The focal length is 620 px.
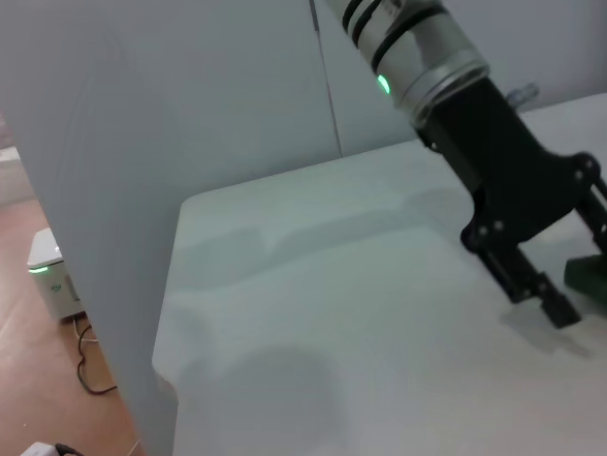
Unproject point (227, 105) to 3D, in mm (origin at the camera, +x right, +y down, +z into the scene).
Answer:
(-87, -139, 716)

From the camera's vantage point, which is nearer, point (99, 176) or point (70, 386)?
point (99, 176)

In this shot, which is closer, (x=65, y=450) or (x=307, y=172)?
(x=307, y=172)

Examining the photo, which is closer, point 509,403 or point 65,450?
point 509,403

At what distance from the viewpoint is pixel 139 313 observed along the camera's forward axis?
0.81m

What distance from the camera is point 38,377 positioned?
69.59 inches

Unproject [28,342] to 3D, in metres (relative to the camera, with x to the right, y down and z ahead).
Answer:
(-0.853, 0.356, 1.949)

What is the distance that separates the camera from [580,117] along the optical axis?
2.435 feet

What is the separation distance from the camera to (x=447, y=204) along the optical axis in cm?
58.8

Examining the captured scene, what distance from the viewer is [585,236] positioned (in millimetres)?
491

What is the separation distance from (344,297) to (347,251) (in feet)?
0.24

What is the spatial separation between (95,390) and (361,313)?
55.47 inches

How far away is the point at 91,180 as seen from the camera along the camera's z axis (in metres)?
0.73

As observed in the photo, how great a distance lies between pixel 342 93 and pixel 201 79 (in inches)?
6.43

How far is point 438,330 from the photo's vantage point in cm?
41.3

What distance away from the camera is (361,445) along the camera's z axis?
0.33 m

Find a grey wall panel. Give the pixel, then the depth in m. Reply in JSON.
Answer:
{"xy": [150, 140], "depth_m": 0.717}

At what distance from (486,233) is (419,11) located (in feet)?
0.43
